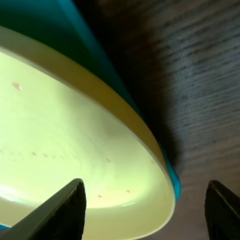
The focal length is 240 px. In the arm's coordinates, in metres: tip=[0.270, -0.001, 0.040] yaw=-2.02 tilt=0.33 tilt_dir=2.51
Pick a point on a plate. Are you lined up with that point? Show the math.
Plate: at (19, 120)
Going straight down, the gripper lands at: (150, 108)
Error right in the picture ≈ -0.070 m
Error up in the picture ≈ -0.005 m
Picture right, in the arm's axes = (cos(yaw), sin(yaw)) = (cos(-2.02), sin(-2.02)) = (-0.434, -0.901)
Picture up, in the arm's axes = (-sin(yaw), cos(yaw)) = (0.901, -0.434)
Move = error right × picture right + error up × picture up = -0.070 × (-0.434, -0.901) + (-0.005) × (0.901, -0.434) = (0.026, 0.065) m
Target = tip + move = (0.270, -0.001) + (0.026, 0.065) = (0.296, 0.064) m
Distance to move = √(0.026² + 0.065²) = 0.070 m
Lined up (within 0.02 m)? 0.070 ≥ 0.02, so no
